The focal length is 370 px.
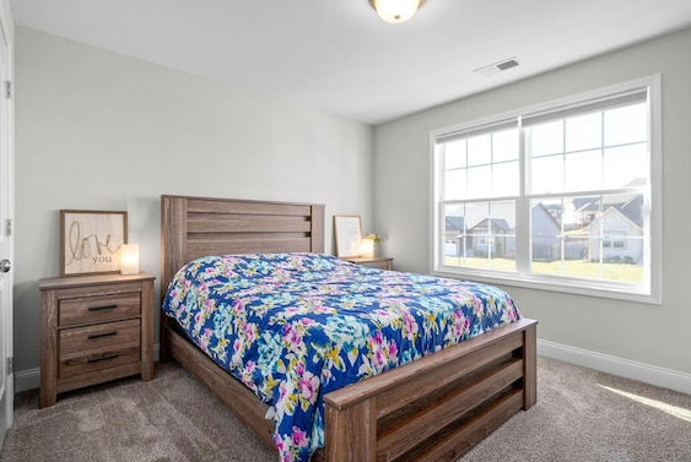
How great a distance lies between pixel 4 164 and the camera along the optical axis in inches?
87.2

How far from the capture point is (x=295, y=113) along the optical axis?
13.4 feet

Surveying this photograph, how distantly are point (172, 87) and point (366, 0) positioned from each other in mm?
1919

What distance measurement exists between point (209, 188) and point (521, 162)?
295cm

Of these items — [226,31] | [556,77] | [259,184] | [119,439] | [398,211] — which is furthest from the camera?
[398,211]

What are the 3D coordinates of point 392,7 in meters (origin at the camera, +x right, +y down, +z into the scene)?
(0.27, -1.31, 2.16)

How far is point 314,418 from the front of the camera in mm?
1437

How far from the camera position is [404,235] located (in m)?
4.52

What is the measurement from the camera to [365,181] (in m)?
4.80

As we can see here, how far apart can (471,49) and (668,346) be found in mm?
2594

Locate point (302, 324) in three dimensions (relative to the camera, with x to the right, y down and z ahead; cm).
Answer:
(-18, 40, 160)

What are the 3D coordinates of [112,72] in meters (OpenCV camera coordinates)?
(-1.85, -1.26, 2.94)

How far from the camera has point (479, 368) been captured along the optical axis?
2.04m

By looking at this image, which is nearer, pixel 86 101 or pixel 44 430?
pixel 44 430

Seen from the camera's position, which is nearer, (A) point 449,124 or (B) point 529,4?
(B) point 529,4

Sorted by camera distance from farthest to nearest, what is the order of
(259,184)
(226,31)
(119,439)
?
(259,184) > (226,31) > (119,439)

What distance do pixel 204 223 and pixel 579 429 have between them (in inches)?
120

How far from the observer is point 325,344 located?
148cm

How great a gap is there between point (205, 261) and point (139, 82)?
1.60 metres

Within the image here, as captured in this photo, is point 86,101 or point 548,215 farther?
point 548,215

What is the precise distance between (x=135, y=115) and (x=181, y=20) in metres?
0.97

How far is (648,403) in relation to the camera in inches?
93.9

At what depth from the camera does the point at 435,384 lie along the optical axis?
5.68 ft
